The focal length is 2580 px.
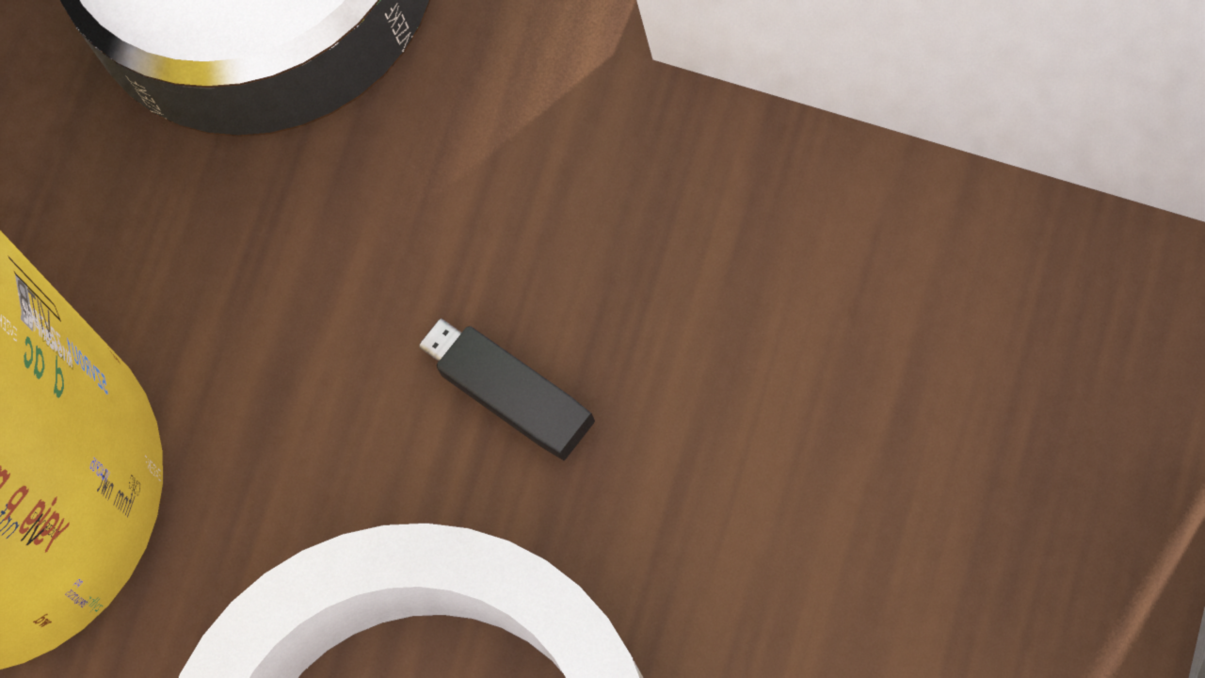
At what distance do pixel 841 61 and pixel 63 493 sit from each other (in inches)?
7.33

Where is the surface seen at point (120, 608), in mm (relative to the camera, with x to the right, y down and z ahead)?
(-105, 59, 562)

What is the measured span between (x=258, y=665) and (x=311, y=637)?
0.016 m

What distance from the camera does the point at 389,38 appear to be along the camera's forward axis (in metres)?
0.584

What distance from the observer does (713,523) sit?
55.0 centimetres

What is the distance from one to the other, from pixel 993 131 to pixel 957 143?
0.015 m

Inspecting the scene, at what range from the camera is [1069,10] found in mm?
491

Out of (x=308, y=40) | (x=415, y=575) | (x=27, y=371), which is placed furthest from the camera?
(x=308, y=40)

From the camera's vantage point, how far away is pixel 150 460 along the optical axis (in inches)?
21.91

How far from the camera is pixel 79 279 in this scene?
591mm

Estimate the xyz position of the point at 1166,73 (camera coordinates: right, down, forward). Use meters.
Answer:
(0.109, -0.051, 0.500)

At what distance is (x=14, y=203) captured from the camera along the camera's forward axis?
600mm

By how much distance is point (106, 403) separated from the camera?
1.739 ft

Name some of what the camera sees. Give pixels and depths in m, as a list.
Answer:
- plug (508, 388): 0.560 m

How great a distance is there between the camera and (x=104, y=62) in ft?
1.929

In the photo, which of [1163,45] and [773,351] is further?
[773,351]

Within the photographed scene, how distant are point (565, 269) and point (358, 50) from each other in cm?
6.7

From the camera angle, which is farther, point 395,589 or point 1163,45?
point 395,589
